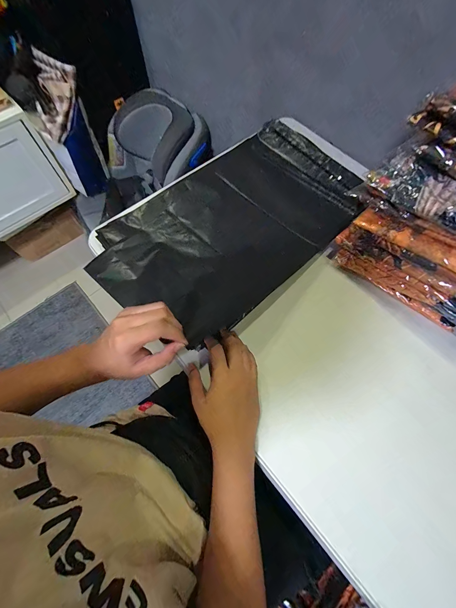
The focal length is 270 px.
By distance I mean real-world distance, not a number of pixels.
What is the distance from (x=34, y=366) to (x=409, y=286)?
22.66 inches

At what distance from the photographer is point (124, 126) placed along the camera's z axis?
1.063 m

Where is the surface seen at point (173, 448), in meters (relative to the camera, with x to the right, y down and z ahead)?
(-0.094, 0.247, 0.471)

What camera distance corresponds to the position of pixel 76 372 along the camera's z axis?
0.353 metres

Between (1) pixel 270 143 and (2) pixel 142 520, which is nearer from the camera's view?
(2) pixel 142 520

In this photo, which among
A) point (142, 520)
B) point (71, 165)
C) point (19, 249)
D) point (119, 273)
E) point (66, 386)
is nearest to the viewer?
point (142, 520)

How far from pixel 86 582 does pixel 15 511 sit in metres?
0.083

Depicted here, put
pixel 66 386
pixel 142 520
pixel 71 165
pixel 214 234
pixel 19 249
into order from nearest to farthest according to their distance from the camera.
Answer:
pixel 142 520, pixel 66 386, pixel 214 234, pixel 71 165, pixel 19 249

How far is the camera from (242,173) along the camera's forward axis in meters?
0.588

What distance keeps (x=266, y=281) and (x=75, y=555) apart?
0.421 meters

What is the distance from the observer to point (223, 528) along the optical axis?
334 mm

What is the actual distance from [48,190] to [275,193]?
3.198 ft

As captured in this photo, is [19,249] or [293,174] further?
[19,249]

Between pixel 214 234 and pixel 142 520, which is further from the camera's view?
pixel 214 234

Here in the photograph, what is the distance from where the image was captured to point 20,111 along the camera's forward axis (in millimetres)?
885

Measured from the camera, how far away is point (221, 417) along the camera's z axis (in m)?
0.380

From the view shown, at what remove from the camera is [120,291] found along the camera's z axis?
0.468m

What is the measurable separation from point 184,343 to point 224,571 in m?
0.267

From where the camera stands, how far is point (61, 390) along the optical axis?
14.47 inches

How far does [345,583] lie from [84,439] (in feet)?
2.396

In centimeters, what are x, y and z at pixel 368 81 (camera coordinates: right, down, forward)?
(31.9, -50.5, 62.4)

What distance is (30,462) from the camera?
26.1cm

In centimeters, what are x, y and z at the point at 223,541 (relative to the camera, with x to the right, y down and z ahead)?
(-0.6, 28.5, 32.9)
